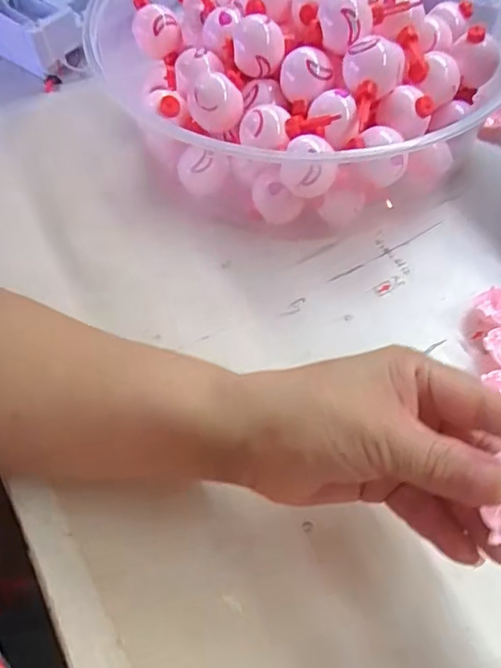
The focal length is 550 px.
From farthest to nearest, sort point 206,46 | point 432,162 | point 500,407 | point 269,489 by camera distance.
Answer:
point 206,46, point 432,162, point 269,489, point 500,407

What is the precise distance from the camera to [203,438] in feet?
0.727

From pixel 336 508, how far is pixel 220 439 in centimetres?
8.7

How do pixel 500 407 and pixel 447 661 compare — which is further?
pixel 447 661

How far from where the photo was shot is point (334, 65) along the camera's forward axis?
1.152 feet

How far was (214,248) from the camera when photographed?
1.235 ft

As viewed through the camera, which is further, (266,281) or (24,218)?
(24,218)

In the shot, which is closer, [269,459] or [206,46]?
[269,459]

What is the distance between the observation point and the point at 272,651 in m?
0.244

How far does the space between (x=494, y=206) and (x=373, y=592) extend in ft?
0.904

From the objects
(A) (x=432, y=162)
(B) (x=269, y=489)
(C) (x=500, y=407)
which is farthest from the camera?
(A) (x=432, y=162)

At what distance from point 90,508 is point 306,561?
10.9cm

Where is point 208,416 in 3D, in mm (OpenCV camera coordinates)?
(-16, 33, 218)

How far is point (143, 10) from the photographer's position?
0.416 metres

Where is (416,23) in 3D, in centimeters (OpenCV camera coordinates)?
(11.0, -20.4, 36.2)

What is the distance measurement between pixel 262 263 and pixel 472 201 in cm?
15.8

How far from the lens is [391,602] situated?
0.246 m

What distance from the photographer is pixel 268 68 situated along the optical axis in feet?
1.192

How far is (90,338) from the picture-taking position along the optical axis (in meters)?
0.263

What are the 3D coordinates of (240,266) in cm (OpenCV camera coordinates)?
(-0.5, -4.3, 36.7)

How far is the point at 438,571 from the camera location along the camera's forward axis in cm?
25.0

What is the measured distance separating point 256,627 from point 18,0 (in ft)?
1.636
